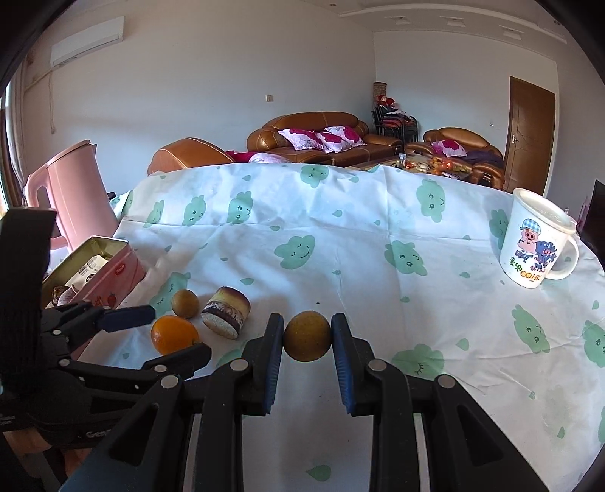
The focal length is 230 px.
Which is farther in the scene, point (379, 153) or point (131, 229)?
point (379, 153)

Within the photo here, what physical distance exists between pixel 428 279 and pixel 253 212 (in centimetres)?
25.2

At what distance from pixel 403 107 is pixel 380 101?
481mm

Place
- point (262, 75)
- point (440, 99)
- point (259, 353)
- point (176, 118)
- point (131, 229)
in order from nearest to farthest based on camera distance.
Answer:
point (259, 353) < point (131, 229) < point (176, 118) < point (262, 75) < point (440, 99)

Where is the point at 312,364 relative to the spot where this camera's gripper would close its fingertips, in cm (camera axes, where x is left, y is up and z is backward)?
(-0.4, -3.7, -2.3)

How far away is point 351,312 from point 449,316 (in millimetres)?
89

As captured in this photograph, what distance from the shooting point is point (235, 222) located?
1.083 feet

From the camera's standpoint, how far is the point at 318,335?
0.353ft

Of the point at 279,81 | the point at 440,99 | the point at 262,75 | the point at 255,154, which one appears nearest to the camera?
the point at 255,154

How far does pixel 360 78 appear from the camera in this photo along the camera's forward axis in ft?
10.152

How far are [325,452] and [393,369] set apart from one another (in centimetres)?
8.1

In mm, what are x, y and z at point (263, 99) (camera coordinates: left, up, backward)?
(514, 1961, -2305)

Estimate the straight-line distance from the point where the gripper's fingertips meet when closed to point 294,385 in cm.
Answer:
4.9

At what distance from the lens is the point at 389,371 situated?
0.071 m

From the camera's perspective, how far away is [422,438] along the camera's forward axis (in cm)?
10.0

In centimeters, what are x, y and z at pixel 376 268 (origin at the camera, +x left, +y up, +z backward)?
(-7.2, -0.8, -23.0)

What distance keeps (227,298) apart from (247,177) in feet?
0.813

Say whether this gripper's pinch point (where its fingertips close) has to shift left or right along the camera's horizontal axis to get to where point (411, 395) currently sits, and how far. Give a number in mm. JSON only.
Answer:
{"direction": "right", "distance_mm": 34}

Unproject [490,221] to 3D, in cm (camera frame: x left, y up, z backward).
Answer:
(-26.6, 5.6, -25.3)

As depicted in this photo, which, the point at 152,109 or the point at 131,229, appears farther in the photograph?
the point at 152,109

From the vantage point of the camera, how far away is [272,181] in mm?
339

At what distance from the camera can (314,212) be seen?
0.323 meters

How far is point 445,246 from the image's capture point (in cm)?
25.6

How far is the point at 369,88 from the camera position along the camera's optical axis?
10.925 ft

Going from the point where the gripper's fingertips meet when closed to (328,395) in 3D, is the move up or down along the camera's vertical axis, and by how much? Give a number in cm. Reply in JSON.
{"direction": "down", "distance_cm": 5.1}

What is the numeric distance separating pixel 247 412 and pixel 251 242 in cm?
24.0

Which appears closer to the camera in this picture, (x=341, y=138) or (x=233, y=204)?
(x=233, y=204)
